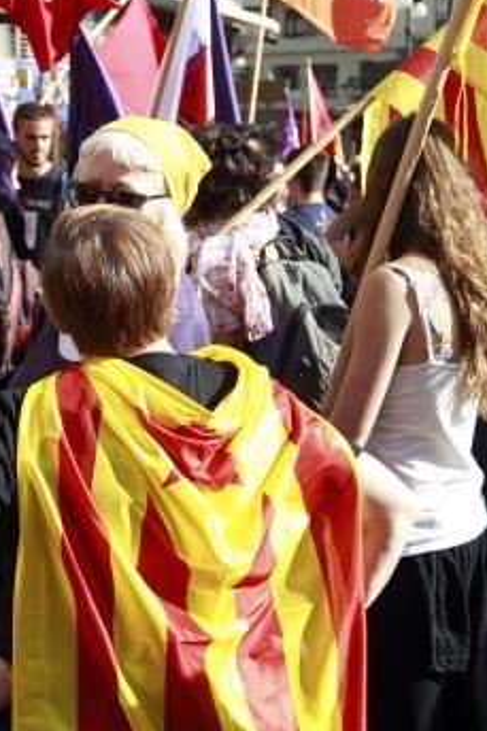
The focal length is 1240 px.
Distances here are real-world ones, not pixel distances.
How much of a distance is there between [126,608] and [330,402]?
0.91 m

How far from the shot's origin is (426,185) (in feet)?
8.41

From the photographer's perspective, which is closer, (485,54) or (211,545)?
(211,545)

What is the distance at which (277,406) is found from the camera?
194 centimetres

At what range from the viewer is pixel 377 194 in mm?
2656

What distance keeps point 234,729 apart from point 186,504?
1.08 ft

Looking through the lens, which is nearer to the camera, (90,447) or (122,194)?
(90,447)

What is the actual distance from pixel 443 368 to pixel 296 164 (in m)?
0.96

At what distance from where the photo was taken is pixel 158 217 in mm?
2812

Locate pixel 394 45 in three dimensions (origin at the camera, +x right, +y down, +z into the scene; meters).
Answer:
(5.96, -12.67, 49.52)

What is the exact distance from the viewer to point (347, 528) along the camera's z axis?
1.98m

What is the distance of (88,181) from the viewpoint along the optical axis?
2.89 metres

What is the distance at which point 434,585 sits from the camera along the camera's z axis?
8.24ft

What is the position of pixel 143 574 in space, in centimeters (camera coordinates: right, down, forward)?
(-14, 30, 177)

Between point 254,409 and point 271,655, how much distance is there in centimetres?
37

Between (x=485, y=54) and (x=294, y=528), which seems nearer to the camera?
(x=294, y=528)

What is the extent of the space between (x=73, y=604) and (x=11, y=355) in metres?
3.08

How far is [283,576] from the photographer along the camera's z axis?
1.90 m

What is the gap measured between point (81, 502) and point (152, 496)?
10cm

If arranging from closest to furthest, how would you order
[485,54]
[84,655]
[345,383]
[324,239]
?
[84,655]
[345,383]
[485,54]
[324,239]

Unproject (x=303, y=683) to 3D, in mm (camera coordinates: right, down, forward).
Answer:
(90, 484, 1905)

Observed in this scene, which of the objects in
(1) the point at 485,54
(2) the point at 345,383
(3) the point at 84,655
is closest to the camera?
(3) the point at 84,655

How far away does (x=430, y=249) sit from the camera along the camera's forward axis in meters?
2.53
